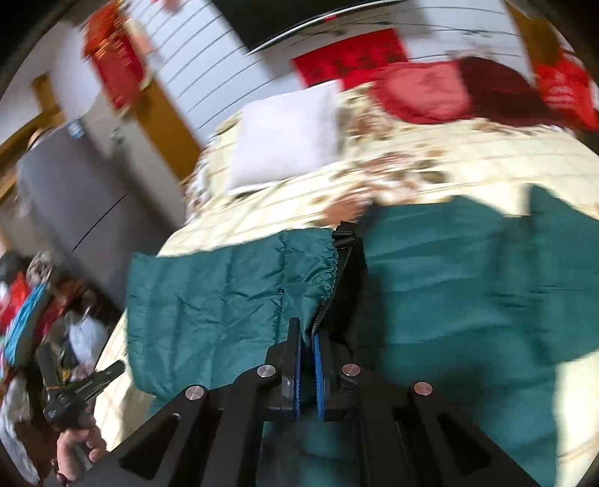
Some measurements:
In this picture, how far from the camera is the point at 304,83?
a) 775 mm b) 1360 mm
a
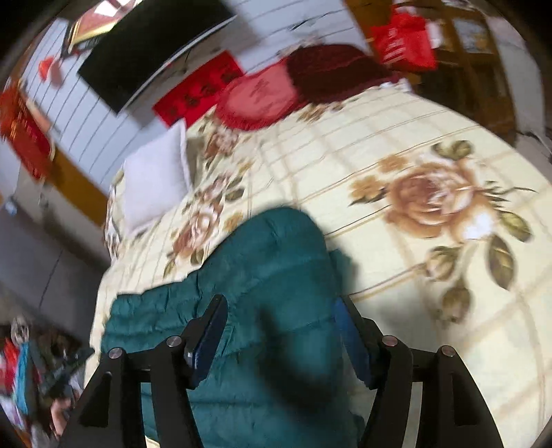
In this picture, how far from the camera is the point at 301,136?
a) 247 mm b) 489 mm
b
